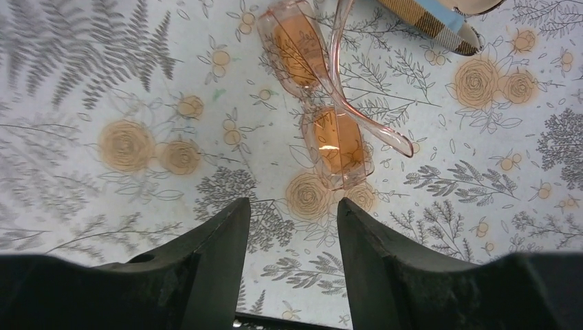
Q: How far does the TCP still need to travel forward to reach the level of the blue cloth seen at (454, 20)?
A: 5.9 in
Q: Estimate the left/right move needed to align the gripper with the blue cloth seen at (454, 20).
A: 4.9 in to the right
